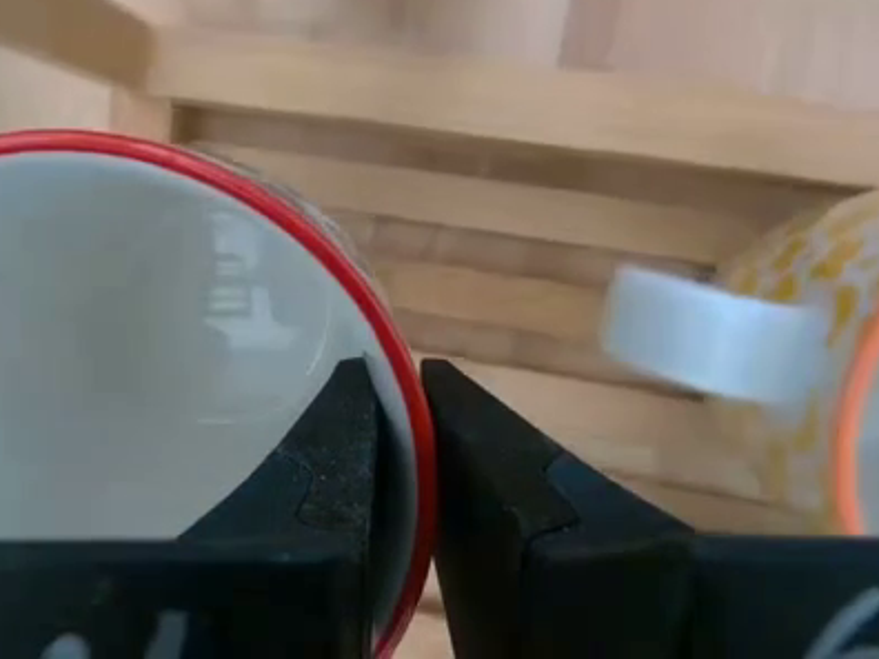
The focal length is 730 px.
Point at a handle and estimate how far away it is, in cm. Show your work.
Location: (731, 345)
Edge pixels: (703, 390), (724, 290)
Span in pixels = √((724 - 703)² + (390 - 290)²) = 102 px
Real span ≈ 1.6 cm
Depth = focal length · real span / span in pixels = 730 · 1.6 / 102 = 11.5 cm
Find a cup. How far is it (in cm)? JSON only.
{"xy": [860, 340], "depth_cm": 10.2}
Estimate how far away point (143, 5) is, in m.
0.23
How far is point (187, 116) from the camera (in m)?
0.21
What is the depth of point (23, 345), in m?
0.12
